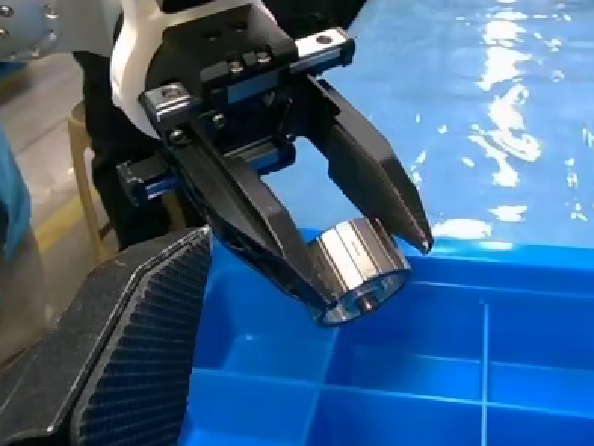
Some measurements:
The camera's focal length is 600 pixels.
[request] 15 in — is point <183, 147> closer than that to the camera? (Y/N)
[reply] Y
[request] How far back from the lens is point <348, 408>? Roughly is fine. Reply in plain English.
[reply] Seen from the camera, point <348, 408> lies at a depth of 9 in.
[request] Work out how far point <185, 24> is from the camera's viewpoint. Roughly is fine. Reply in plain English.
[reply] The camera is separated from point <185, 24> by 8 in.
